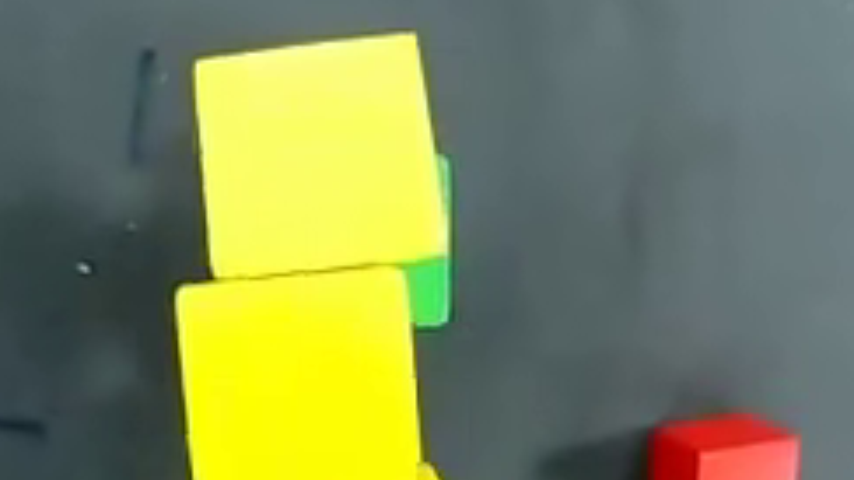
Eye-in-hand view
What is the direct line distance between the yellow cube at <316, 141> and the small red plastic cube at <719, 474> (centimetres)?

13.0

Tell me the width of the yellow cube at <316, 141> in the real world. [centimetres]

3.1

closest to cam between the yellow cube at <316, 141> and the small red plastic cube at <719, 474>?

yellow cube

